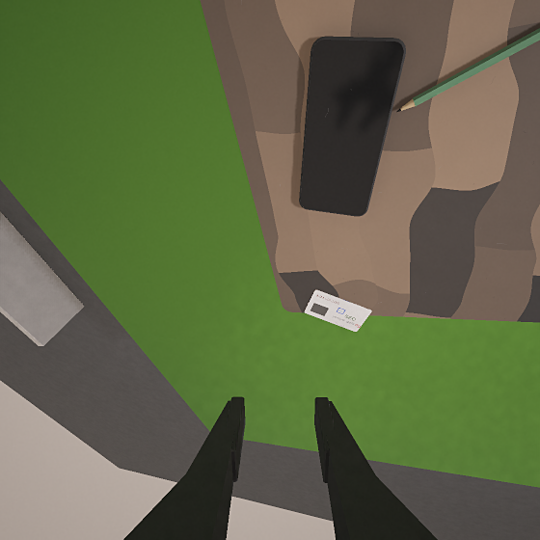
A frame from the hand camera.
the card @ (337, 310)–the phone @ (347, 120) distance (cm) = 26
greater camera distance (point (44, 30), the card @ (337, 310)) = card @ (337, 310)
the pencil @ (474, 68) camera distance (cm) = 23
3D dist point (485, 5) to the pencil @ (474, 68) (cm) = 4
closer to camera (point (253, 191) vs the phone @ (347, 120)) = phone @ (347, 120)
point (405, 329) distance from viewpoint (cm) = 43
